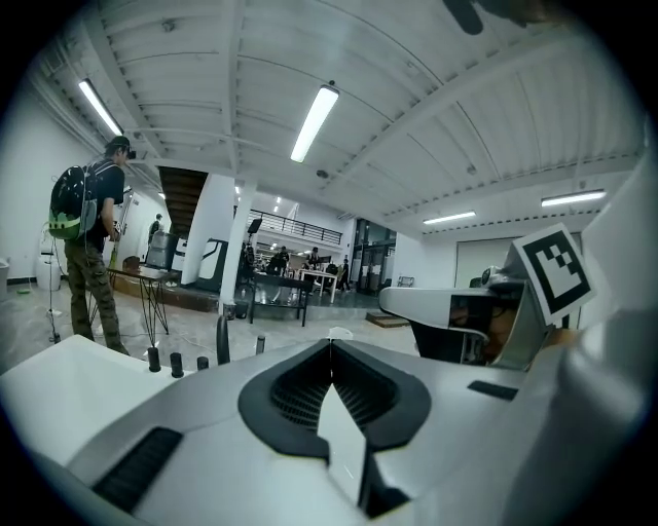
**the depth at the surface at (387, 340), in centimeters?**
It's about 263.0 centimeters away.

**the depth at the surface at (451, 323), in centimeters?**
It's about 9.9 centimeters away.

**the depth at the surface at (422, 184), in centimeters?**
It's about 239.6 centimeters away.

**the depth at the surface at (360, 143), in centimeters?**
It's about 184.2 centimeters away.

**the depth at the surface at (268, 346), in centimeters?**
It's about 181.4 centimeters away.

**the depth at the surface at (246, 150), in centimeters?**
It's about 217.3 centimeters away.

